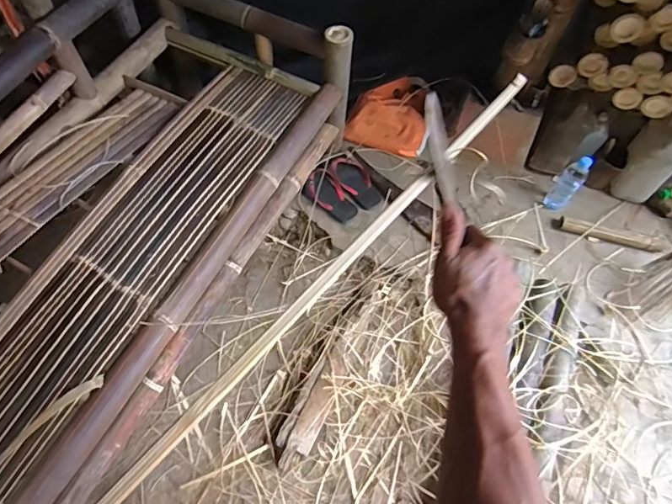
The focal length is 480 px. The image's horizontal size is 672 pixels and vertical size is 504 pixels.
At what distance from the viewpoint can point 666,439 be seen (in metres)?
1.250

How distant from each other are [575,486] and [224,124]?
49.74 inches

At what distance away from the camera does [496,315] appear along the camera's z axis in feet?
1.546

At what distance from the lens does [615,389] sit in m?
1.246

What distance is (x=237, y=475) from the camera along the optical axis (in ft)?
3.877

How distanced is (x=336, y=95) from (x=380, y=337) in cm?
70.0

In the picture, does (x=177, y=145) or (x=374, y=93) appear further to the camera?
(x=374, y=93)

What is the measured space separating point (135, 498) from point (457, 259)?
3.639ft

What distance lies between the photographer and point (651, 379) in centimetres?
132.0

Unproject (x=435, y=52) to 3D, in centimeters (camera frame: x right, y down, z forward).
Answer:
(31.1, -62.5, 150.5)

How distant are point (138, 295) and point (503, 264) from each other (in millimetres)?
859

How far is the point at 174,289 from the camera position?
42.79 inches

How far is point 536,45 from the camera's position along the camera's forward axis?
1268 mm

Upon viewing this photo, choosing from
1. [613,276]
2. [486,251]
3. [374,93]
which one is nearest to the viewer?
[486,251]

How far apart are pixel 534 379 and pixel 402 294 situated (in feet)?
1.338

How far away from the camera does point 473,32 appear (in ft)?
4.666

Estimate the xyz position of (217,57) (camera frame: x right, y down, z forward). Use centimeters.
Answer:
(-35.3, -57.9, 140.5)

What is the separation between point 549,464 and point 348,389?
20.05 inches

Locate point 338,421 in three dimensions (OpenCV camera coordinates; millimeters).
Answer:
(7, 446, 1254)

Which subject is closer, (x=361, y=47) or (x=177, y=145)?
(x=177, y=145)

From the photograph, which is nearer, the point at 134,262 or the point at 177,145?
the point at 134,262

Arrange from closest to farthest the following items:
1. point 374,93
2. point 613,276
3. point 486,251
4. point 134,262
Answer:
point 486,251, point 134,262, point 613,276, point 374,93

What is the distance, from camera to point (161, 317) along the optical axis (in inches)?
41.88
